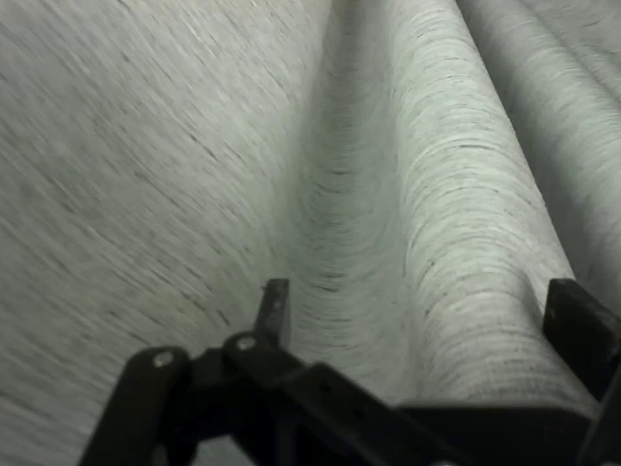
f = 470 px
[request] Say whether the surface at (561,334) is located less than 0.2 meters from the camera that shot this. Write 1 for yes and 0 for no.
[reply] 1
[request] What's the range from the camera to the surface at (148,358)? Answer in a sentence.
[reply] The range from the camera to the surface at (148,358) is 0.107 meters.
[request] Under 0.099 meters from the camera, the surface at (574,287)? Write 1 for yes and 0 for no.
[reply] 0
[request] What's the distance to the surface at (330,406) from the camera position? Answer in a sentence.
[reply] From the lens, the surface at (330,406) is about 0.087 meters away.
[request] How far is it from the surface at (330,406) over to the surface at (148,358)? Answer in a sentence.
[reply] The segment joining the surface at (330,406) and the surface at (148,358) has a length of 0.045 meters.
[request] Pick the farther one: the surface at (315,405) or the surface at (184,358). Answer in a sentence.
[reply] Between the surface at (315,405) and the surface at (184,358), the more distant from the lens is the surface at (184,358).
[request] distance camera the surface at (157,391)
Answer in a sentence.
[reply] From the lens, the surface at (157,391) is about 0.098 meters away.
